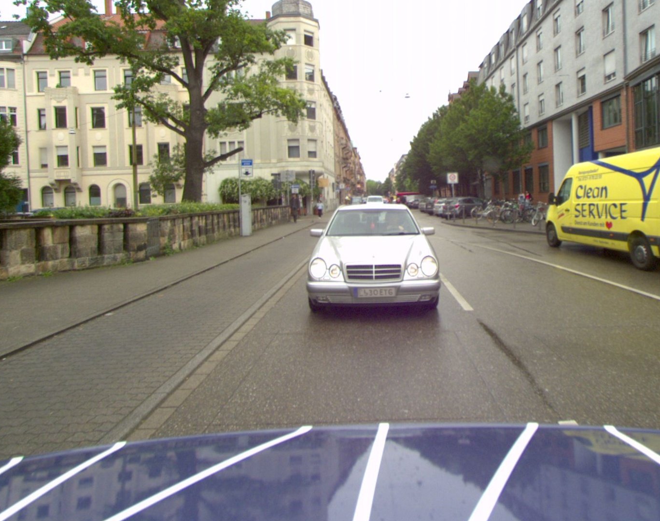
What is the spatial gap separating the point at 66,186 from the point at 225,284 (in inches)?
1670

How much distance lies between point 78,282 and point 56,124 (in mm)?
41081

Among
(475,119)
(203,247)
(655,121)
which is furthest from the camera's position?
(475,119)

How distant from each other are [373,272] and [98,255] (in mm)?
7609

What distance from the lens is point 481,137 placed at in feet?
108

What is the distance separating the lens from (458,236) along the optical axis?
17.9m

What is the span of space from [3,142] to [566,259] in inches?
689

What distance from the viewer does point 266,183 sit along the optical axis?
136 feet

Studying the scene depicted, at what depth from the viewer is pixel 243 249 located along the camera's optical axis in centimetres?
1485

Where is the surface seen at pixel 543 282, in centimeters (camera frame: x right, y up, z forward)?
(416, -43, 807)

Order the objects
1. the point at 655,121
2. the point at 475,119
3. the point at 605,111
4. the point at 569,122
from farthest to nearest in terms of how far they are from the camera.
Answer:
1. the point at 475,119
2. the point at 569,122
3. the point at 605,111
4. the point at 655,121

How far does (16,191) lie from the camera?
16.3m

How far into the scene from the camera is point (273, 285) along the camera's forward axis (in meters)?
8.78

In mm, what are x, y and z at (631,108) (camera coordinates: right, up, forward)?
(16666, 8254, 21389)

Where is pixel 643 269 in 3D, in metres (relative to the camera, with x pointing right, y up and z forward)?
(6.31, -0.20, 8.11)

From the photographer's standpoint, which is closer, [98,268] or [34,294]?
[34,294]

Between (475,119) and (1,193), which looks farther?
(475,119)

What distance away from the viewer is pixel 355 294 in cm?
537

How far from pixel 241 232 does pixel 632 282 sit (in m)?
14.6

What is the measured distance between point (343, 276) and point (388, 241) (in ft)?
6.72

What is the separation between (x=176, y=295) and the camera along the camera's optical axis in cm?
842

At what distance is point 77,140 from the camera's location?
43.2m

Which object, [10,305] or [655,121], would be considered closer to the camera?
[10,305]
